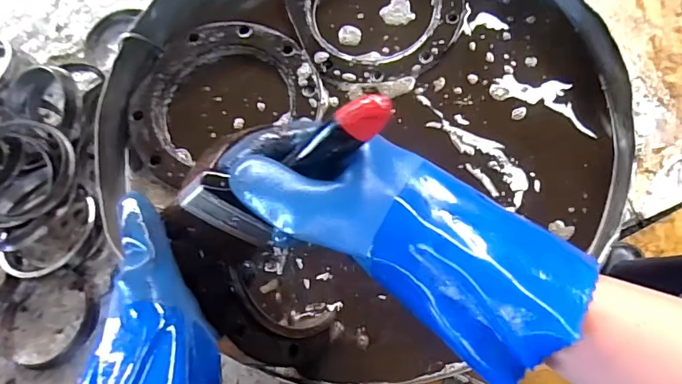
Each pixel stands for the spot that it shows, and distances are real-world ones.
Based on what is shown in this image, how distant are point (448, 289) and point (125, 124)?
0.473 meters

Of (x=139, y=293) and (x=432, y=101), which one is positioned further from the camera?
(x=432, y=101)

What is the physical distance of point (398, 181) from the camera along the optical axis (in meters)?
0.287

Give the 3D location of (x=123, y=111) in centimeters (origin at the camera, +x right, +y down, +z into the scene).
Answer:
(-25.3, -9.6, 59.2)

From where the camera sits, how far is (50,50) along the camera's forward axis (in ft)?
3.551

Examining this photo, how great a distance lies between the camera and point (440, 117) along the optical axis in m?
0.541

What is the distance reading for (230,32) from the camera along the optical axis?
2.027 ft

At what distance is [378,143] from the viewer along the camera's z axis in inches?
11.81

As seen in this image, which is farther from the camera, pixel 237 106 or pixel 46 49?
pixel 46 49

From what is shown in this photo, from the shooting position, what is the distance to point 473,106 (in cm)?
54.3

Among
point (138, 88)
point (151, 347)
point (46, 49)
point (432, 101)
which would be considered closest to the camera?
point (151, 347)

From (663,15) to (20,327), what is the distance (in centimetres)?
138.8

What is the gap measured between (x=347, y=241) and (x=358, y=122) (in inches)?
2.71

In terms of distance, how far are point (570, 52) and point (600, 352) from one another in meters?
0.423

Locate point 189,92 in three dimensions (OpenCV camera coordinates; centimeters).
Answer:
(-18.4, -12.4, 61.2)

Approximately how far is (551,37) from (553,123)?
115 mm

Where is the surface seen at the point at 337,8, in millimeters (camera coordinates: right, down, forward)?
(-2, -237, 620)

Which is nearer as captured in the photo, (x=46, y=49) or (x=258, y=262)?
(x=258, y=262)

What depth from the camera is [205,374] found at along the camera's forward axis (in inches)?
13.26

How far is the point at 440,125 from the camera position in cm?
53.7

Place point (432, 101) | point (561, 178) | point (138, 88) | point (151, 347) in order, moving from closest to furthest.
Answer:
point (151, 347) < point (561, 178) < point (432, 101) < point (138, 88)

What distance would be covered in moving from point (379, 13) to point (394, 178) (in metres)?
0.392

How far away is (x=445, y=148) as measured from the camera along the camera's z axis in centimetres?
52.6
